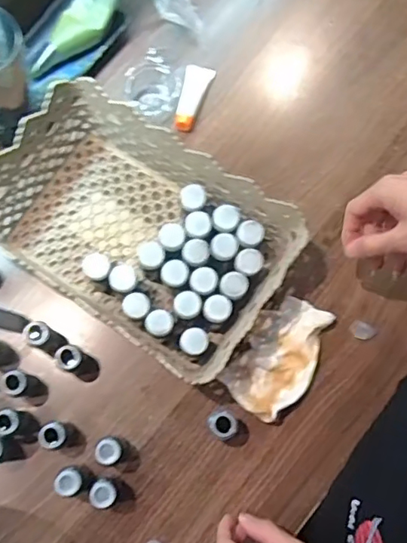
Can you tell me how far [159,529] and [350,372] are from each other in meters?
0.258

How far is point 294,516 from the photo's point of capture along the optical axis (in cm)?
53.7

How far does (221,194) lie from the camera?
581 mm

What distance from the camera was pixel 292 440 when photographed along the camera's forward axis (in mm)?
562

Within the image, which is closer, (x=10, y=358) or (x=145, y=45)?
(x=10, y=358)

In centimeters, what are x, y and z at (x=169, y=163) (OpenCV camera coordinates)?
(-3.7, -11.5, 59.0)

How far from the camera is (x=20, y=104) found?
60.5 cm

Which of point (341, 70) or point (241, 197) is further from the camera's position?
point (341, 70)

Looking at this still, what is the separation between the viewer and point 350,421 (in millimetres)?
571

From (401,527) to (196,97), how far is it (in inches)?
19.16

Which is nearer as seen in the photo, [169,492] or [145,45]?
[169,492]

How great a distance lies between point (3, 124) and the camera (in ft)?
2.051

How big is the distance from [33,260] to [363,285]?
0.368 m

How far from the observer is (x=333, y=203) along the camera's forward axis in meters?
0.631

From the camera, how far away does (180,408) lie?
0.565 meters

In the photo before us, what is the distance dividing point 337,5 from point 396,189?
1.133 ft

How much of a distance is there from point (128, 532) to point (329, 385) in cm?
25.7

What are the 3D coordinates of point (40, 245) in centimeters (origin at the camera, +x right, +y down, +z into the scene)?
(-18.4, -2.8, 60.5)

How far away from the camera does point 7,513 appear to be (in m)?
0.536

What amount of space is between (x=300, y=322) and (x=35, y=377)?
29.4 centimetres

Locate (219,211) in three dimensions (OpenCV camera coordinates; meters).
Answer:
(0.016, -0.060, 0.562)
